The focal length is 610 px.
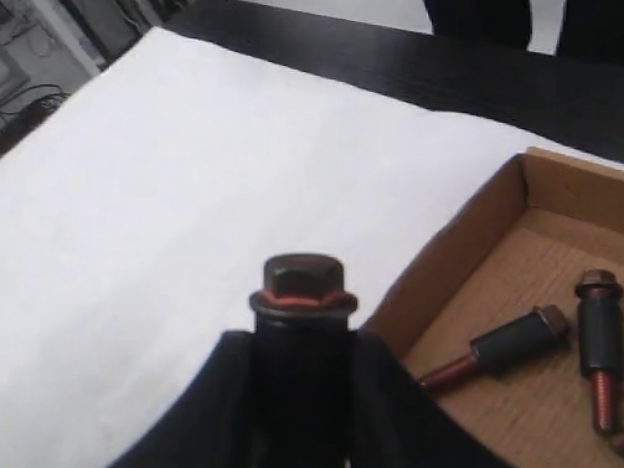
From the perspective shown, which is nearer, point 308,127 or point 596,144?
point 596,144

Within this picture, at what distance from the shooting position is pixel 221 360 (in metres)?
0.102

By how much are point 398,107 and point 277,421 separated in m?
0.370

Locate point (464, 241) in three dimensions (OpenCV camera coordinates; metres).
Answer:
(0.081, 0.004, 0.326)

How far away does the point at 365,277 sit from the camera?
0.363 m

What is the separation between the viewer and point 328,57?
531 mm

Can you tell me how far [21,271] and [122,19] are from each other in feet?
6.817

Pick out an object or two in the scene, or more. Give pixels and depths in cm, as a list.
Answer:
- box [484,230]: 33.2 cm

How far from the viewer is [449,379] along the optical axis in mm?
299

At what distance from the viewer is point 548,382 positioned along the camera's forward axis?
28.5cm

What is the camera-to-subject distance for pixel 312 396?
0.353 feet

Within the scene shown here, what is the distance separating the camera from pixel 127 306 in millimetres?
426

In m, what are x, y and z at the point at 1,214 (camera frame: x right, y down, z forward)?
(-0.292, -0.019, 0.567)

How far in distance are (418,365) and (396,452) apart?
24.5 centimetres

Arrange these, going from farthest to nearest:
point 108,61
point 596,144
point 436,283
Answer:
point 108,61
point 596,144
point 436,283

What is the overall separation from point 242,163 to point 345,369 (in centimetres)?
38.2

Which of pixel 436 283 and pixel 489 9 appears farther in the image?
pixel 489 9

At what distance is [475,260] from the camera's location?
334 millimetres
